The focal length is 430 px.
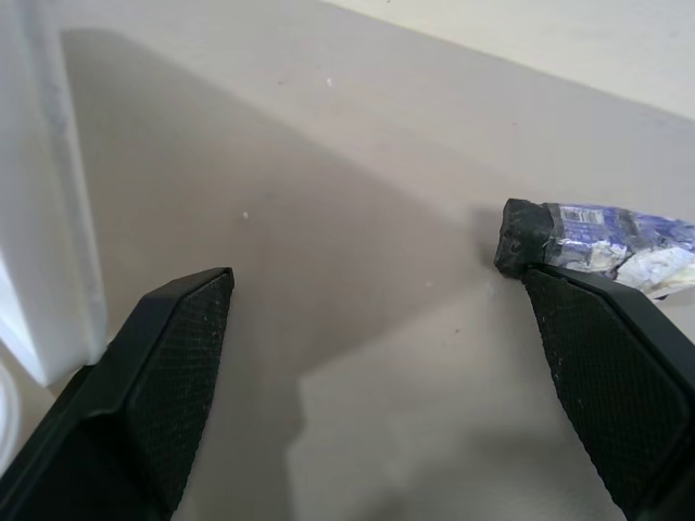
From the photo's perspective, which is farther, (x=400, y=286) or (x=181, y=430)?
(x=400, y=286)

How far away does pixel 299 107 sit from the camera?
151 millimetres

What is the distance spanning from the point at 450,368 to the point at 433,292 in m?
0.019

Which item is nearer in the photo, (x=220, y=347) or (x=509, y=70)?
(x=220, y=347)

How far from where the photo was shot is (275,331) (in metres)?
0.097

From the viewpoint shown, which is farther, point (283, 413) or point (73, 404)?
point (283, 413)

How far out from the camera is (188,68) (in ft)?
0.546

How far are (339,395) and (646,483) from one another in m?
0.052

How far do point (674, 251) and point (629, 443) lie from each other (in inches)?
2.02

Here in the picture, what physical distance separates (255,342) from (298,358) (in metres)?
0.010

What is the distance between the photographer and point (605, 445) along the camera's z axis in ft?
0.231

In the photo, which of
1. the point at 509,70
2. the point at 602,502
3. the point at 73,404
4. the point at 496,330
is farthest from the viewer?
the point at 509,70

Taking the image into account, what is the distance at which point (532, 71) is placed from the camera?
0.166 m

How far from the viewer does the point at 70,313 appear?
7.1 centimetres

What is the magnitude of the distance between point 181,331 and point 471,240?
76mm

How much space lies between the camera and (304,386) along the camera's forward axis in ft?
0.292

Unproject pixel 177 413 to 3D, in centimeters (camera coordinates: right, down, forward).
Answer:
(-2.6, 2.4, 6.8)

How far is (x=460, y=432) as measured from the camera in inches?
3.28

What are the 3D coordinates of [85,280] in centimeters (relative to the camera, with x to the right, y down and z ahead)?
(-4.5, 0.4, 7.5)

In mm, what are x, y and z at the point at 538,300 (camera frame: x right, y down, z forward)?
(45, 9, 97)

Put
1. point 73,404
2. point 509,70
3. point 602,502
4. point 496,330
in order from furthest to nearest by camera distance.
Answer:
point 509,70 → point 496,330 → point 602,502 → point 73,404

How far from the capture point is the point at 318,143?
13.8 centimetres
